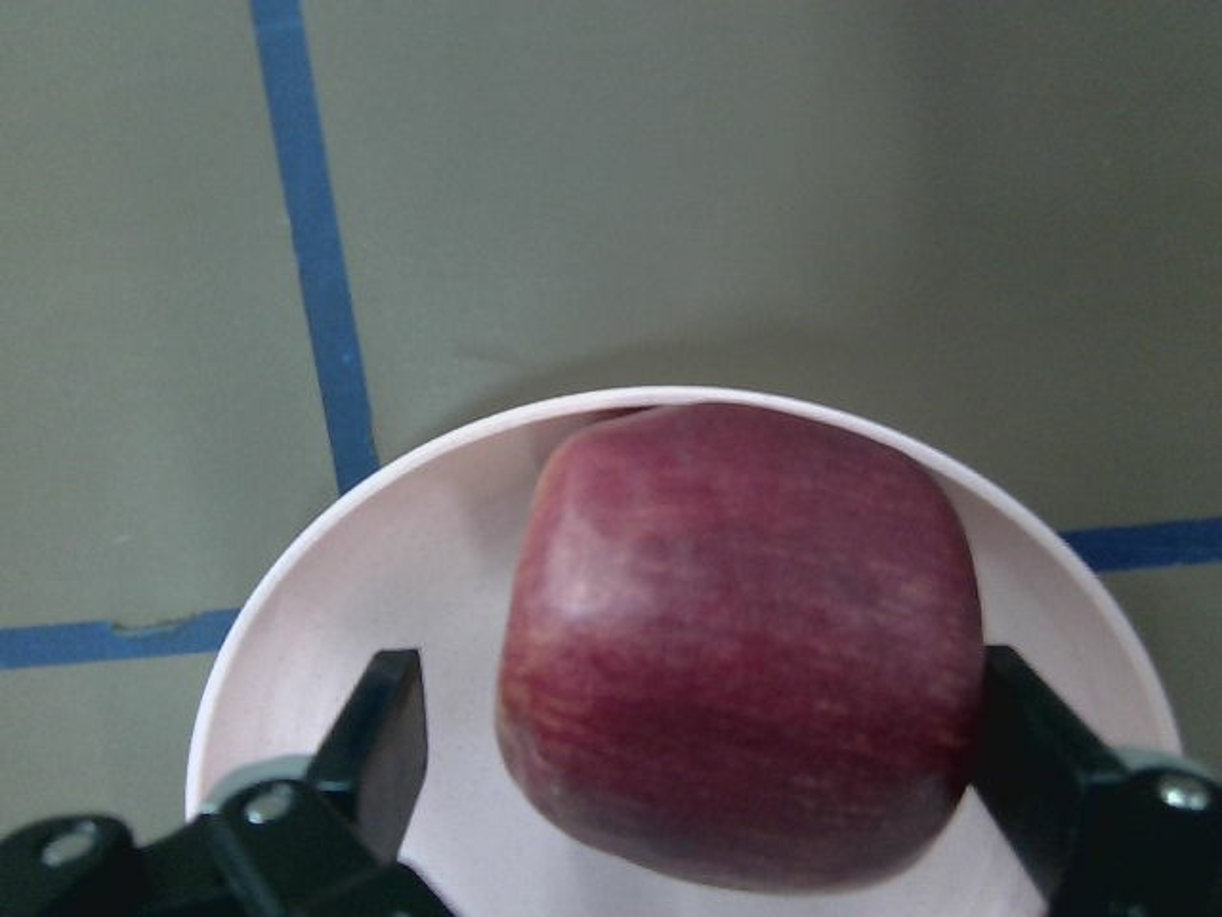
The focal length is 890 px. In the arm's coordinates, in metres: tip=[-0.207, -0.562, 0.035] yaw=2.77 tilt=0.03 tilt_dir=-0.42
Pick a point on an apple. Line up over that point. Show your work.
Apple: pixel (739, 677)
Spot straight below the gripper: (691, 672)
Error right in the picture ≈ 0.006 m
Error up in the picture ≈ 0.015 m
Picture right, in the arm's axes = (cos(yaw), sin(yaw)) = (cos(2.77), sin(2.77)) = (-0.932, 0.363)
Picture up, in the arm's axes = (-sin(yaw), cos(yaw)) = (-0.363, -0.932)
Move = error right · picture right + error up · picture up = 0.006 · (-0.932, 0.363) + 0.015 · (-0.363, -0.932) = (-0.011, -0.012) m
Target = tip + move = (-0.207, -0.562) + (-0.011, -0.012) = (-0.218, -0.574) m
Distance to move = √((-0.011)² + (-0.012)²) = 0.016 m
Lined up already (within 0.02 m)? 0.016 < 0.02, so yes
